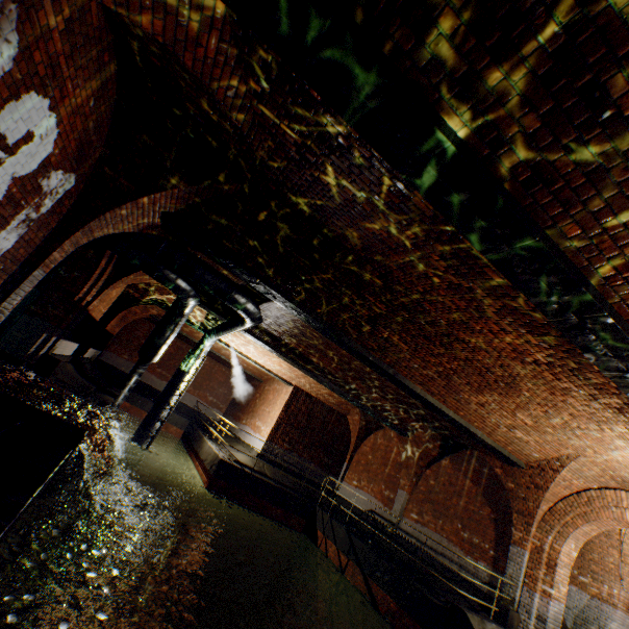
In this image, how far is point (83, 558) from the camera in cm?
1207

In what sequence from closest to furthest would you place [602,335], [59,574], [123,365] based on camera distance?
1. [602,335]
2. [59,574]
3. [123,365]

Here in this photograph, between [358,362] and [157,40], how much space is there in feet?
28.6

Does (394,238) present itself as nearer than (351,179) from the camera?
No

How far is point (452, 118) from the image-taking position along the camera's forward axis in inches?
106

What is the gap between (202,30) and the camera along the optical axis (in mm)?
2954

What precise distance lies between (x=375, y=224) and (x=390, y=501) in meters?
14.2

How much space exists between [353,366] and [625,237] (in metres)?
8.51

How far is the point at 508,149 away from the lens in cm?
273

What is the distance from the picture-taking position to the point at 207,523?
42.5ft

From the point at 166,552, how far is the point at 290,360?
28.2 feet

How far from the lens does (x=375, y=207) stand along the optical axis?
420 cm

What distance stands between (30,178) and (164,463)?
839 inches

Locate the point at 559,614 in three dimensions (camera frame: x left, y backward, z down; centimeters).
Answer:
(-659, -907, 808)

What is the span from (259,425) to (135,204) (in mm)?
14858

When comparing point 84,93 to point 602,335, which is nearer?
point 602,335

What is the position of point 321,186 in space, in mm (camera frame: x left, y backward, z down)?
(-90, -4453, -1708)

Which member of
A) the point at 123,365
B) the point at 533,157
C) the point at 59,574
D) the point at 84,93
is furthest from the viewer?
the point at 123,365

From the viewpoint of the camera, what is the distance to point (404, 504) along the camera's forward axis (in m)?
14.1

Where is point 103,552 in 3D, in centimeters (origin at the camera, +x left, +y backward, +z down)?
(822, -1292, 927)

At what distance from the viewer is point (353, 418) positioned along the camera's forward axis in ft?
59.9

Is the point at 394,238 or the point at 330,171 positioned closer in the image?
the point at 330,171

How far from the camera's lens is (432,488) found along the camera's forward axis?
44.4 feet
